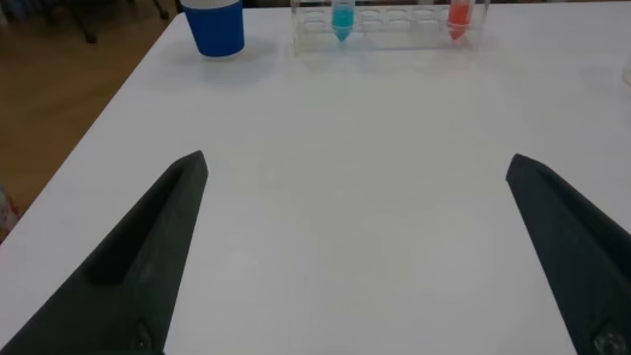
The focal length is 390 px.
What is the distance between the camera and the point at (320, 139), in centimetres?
37
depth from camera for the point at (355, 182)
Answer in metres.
0.32
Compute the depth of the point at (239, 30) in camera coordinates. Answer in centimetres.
48
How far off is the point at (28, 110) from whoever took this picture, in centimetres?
179
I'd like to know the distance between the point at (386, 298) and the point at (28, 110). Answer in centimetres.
209
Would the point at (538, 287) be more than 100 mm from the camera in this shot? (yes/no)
Yes.
